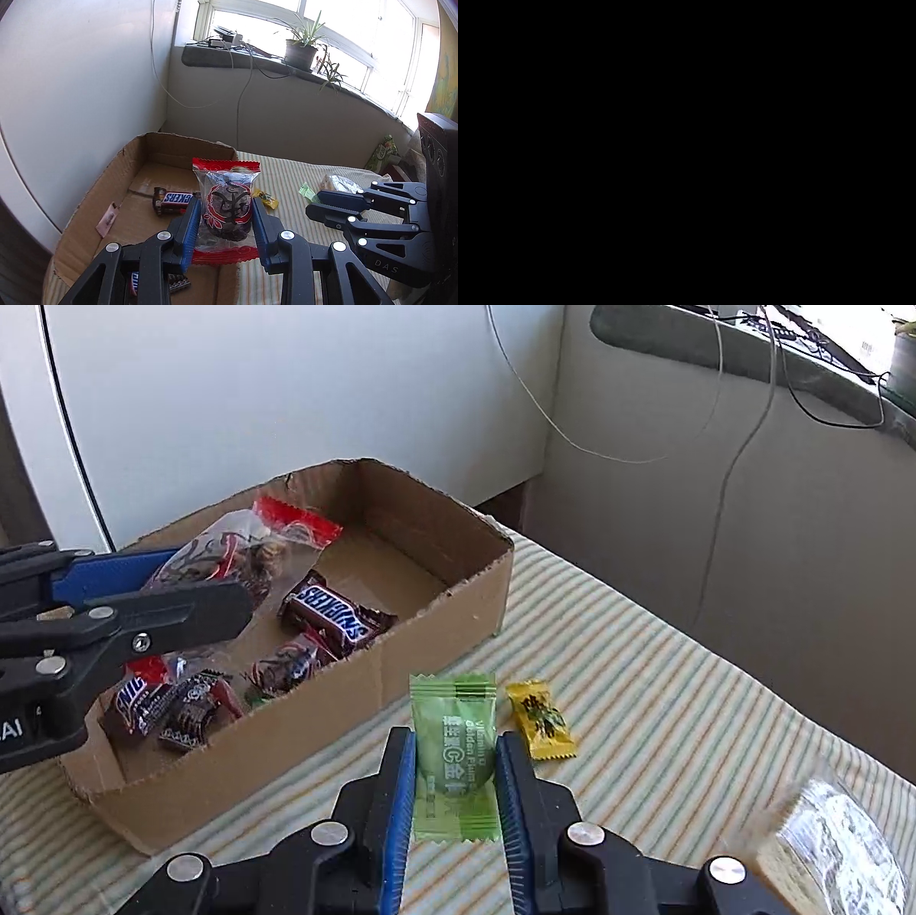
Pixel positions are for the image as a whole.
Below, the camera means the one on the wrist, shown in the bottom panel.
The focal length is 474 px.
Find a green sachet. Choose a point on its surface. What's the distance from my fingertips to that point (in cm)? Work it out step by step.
Where the fingertips would meet: pixel (454, 755), depth: about 12.9 cm
Green sachet: pixel (452, 754), depth: about 12.1 cm
Ahead = object depth - fingertip depth = 12.1 - 12.9 = -0.8 cm
Right of the fingertips: about 0.0 cm
Down from the fingertips: about -0.3 cm
Straight-line distance = sqrt(ahead^2 + right^2 + down^2) = sqrt((-0.8)^2 + 0.0^2 + (-0.3)^2) = 0.9 cm
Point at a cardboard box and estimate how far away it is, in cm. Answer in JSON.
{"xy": [447, 631], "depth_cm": 24.7}
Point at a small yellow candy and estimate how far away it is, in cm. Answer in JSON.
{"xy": [542, 718], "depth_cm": 24.2}
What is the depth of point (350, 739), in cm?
24.0
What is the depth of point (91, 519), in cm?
27.4
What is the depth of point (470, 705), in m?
0.128
